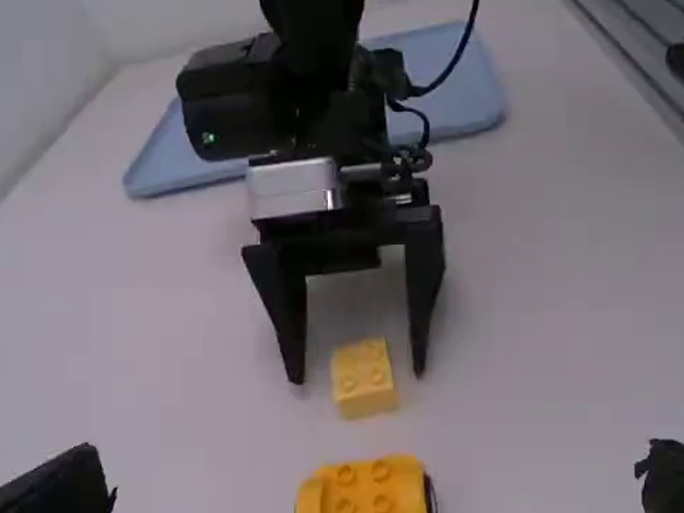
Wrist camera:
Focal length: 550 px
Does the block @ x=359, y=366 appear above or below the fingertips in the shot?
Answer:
Above
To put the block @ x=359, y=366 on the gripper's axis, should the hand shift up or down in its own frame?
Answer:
Down
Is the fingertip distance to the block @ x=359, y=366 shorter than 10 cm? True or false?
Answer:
False
